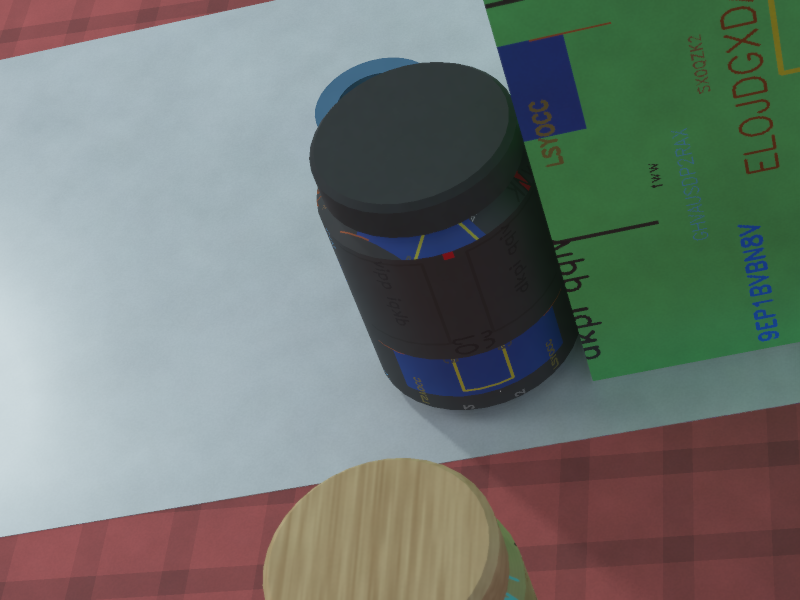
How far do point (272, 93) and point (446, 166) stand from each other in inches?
8.78

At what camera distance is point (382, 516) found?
449 millimetres

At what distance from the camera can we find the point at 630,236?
1.923 ft

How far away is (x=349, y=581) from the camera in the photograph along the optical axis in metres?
0.44

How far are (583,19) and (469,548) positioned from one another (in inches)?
6.46

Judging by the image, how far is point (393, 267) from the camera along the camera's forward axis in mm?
586

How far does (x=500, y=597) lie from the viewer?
43.8cm

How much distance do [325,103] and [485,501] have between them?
32.4 cm

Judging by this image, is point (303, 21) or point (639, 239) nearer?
point (639, 239)

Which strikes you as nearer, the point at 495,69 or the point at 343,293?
the point at 343,293

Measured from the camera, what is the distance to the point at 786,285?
60.5 cm

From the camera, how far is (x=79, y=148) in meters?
0.79

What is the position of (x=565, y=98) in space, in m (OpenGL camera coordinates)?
(0.048, 0.058, -0.543)

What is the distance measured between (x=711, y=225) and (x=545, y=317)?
2.65 inches

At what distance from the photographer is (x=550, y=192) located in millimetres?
571

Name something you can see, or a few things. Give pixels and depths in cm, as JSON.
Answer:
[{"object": "jar", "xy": [443, 235], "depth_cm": 57.9}]

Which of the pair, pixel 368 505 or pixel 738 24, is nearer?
pixel 368 505

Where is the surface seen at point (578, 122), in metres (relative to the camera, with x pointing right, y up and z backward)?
(0.052, 0.052, -0.550)
